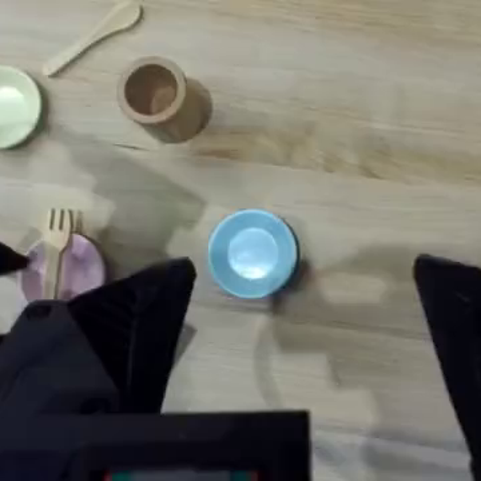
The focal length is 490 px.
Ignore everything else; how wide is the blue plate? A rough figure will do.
Approximately 81 millimetres.
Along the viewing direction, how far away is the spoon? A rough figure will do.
Looks like 465 millimetres.
